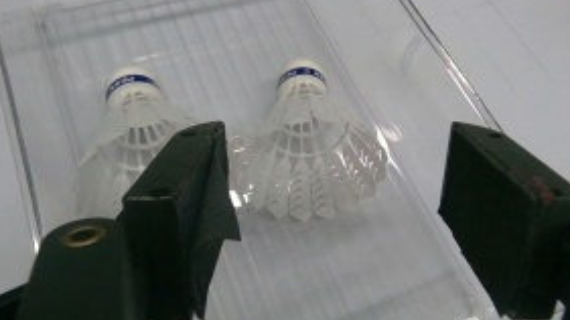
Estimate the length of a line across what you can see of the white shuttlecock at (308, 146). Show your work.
Actual size ≈ 6.8 cm
Opposite edges: (240, 202), (351, 113)
Size in pixels = √((351 − 240)² + (202 − 113)²) = 142 px
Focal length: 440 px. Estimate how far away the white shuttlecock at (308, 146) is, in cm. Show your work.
Distance = focal length × actual size / size in pixels = 440 × 6.8 / 142 = 21.1 cm
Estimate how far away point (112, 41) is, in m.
0.247
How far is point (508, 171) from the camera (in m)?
0.088
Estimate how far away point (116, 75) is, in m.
0.203
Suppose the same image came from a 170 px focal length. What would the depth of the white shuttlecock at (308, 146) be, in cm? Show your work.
Distance = focal length × actual size / size in pixels = 170 × 6.8 / 142 = 8.1 cm
